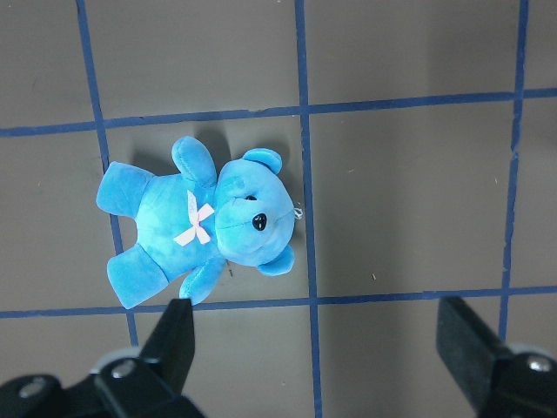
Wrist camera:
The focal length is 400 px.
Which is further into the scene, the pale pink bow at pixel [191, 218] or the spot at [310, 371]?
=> The spot at [310, 371].
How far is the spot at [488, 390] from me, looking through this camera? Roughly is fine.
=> Approximately 11 centimetres.
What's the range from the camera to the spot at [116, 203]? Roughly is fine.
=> Approximately 44 centimetres.
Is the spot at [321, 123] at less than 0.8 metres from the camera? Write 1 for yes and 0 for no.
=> 1
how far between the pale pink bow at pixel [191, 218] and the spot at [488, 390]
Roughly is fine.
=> Approximately 35 centimetres.
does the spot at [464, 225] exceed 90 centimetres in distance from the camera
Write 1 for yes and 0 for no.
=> 0
